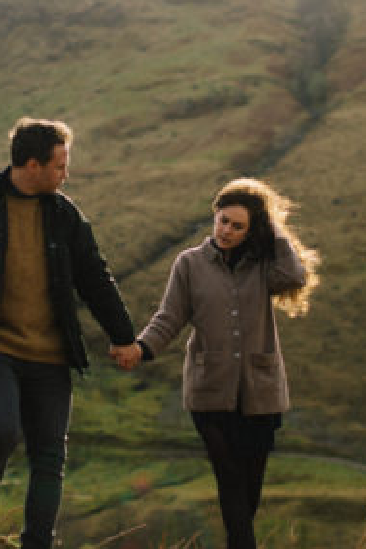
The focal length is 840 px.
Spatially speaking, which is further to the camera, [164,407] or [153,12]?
[153,12]

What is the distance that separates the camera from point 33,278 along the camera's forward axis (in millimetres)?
4504

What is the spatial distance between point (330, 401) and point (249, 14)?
1359 inches

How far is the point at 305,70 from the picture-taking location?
48.6 m

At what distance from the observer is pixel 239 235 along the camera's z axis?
500 centimetres

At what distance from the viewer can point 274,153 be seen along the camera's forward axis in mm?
39977

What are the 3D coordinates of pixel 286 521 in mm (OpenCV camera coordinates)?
(2227, 5247, 18877)

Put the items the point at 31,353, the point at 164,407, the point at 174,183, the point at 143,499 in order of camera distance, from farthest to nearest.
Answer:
the point at 174,183 → the point at 164,407 → the point at 143,499 → the point at 31,353

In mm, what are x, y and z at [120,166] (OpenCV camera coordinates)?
(-2955, -5094, 39290)

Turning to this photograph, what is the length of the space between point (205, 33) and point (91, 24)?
7415 millimetres

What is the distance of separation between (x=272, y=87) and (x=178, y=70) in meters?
5.67

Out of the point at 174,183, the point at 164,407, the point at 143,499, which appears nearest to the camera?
the point at 143,499

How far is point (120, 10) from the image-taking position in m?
52.8

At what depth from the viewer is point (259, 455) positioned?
510 cm

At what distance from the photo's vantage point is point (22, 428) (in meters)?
4.61

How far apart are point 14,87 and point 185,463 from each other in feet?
106

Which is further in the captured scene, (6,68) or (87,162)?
(6,68)

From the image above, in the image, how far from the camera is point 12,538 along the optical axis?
4843 millimetres

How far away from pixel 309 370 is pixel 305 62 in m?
28.0

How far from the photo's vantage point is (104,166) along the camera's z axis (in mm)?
39396

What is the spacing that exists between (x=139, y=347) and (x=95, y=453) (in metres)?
19.3

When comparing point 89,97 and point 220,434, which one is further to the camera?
point 89,97

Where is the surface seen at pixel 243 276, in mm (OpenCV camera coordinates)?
(365, 6, 5070)
